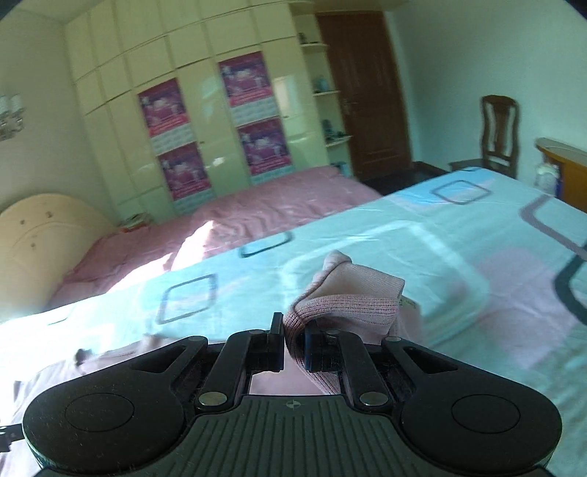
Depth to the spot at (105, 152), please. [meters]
2.010 meters
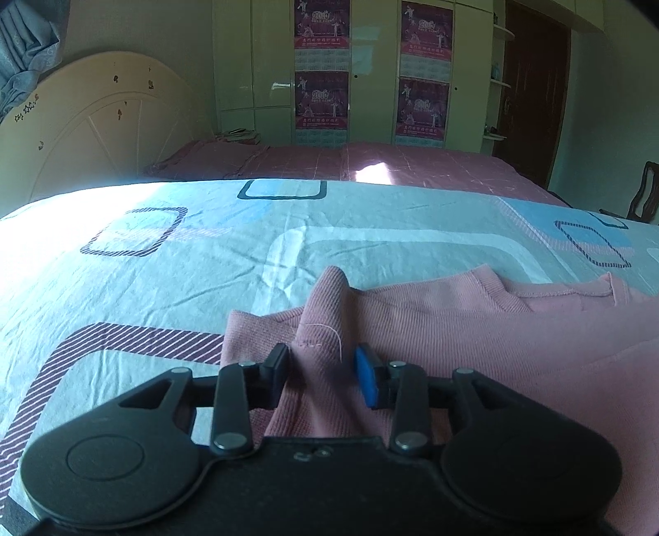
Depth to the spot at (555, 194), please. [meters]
2.682 meters
